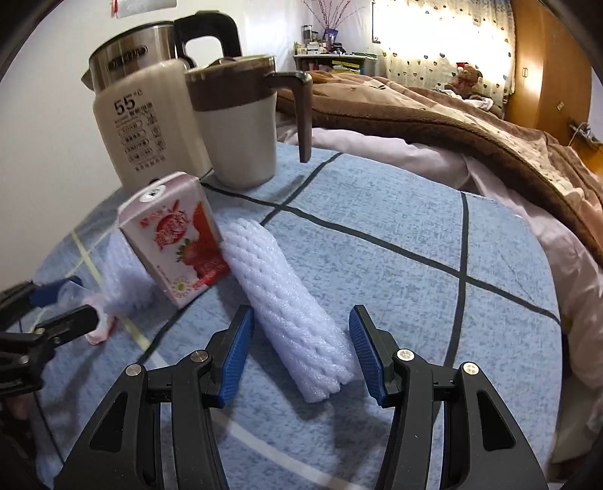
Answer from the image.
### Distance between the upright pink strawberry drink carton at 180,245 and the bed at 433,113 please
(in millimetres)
approx 476 millimetres

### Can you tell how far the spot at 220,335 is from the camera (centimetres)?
About 9.0 centimetres from the camera.

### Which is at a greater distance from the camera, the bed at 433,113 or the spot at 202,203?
The bed at 433,113, by depth.

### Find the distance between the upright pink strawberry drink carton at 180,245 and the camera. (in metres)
It's 0.117 metres away.

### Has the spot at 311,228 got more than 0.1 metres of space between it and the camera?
Yes

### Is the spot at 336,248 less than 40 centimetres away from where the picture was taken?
Yes

